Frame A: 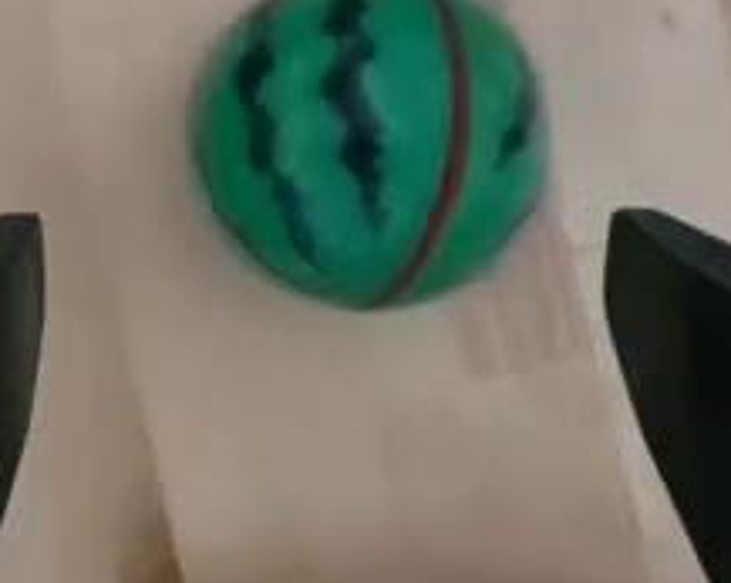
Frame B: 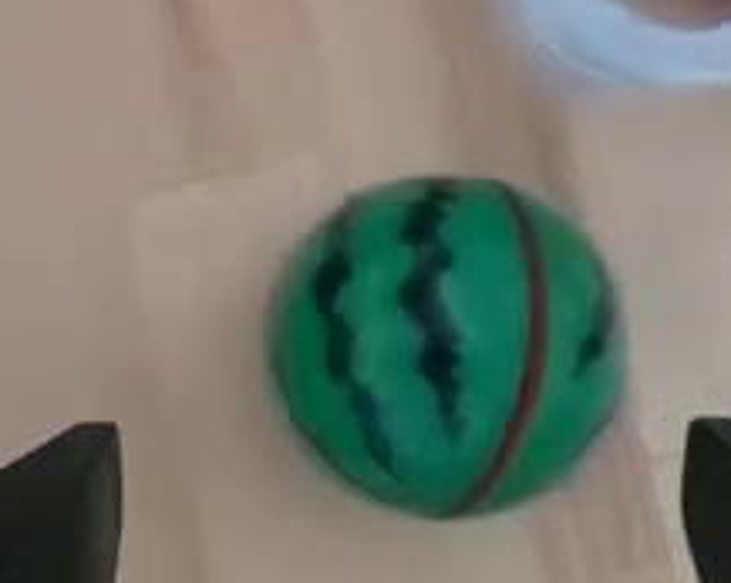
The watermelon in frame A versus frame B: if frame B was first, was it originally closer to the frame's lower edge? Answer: yes
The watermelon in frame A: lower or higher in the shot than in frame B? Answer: higher
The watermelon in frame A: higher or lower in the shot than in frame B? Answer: higher
